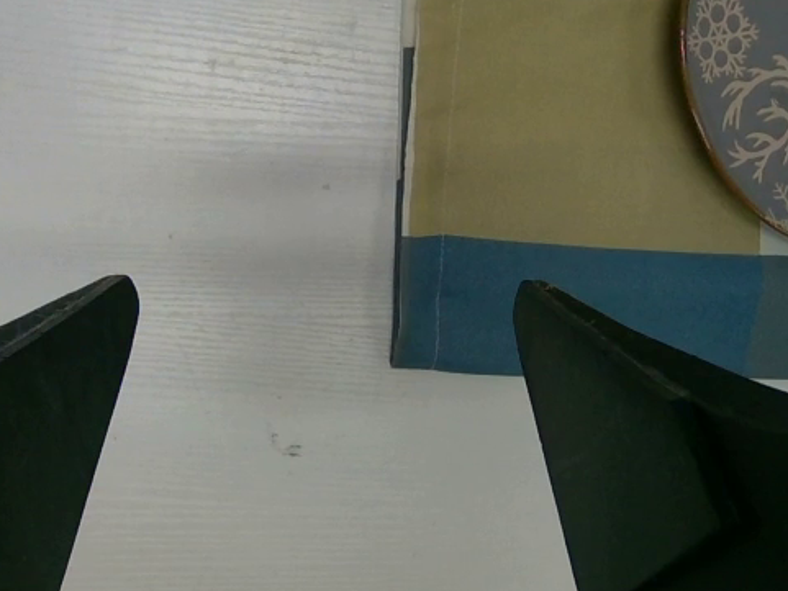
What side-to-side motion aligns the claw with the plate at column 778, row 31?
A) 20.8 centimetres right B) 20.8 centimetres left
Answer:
A
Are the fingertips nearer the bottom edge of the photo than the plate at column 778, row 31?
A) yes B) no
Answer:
A
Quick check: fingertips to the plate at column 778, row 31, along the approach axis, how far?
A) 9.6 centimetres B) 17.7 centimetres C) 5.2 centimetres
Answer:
B
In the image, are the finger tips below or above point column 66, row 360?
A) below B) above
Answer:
B
